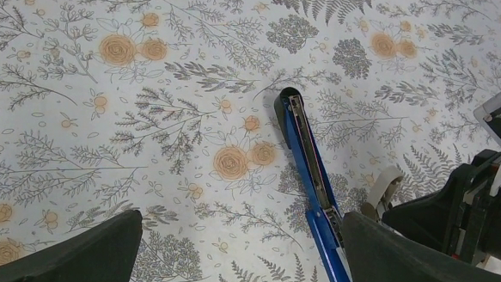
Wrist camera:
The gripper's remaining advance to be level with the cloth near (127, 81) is 0.24 m.
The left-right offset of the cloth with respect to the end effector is 0.13 m to the left.
